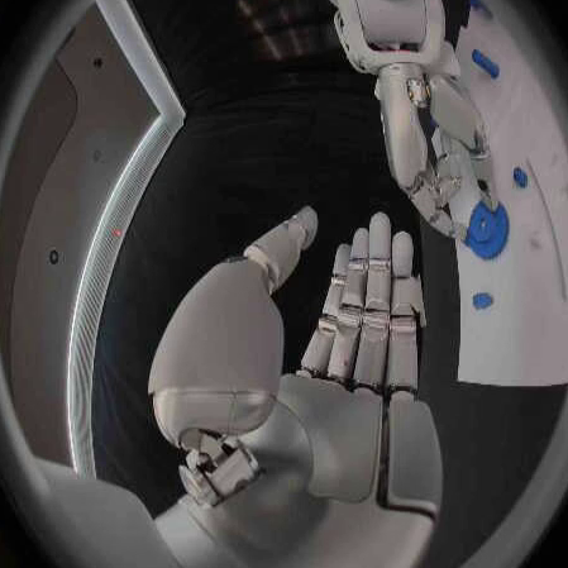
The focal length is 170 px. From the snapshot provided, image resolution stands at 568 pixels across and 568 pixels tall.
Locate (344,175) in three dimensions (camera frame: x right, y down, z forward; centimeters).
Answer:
(24.8, -35.9, 63.5)

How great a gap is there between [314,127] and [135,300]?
1.147m

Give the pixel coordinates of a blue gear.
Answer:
(487, 230)

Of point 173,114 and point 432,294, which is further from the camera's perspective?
point 173,114

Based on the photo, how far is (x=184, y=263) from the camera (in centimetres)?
68.3

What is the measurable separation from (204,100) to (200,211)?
999 millimetres

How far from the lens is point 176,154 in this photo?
3.070 ft

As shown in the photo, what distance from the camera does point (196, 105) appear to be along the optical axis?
3.387 ft

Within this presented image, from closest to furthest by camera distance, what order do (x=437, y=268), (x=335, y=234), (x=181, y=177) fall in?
1. (x=437, y=268)
2. (x=335, y=234)
3. (x=181, y=177)

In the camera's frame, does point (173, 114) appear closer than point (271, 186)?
No

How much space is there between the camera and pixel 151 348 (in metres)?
0.621

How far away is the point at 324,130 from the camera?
0.725 meters

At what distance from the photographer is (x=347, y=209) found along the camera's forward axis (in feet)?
1.951

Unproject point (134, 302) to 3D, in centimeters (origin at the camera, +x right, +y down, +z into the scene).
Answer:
(-75.3, 8.1, 69.0)

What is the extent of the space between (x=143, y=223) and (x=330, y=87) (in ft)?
4.465

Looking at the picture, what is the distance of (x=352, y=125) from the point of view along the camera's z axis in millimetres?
704

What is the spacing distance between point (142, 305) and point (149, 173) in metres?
0.788

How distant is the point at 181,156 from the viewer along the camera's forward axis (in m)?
0.915
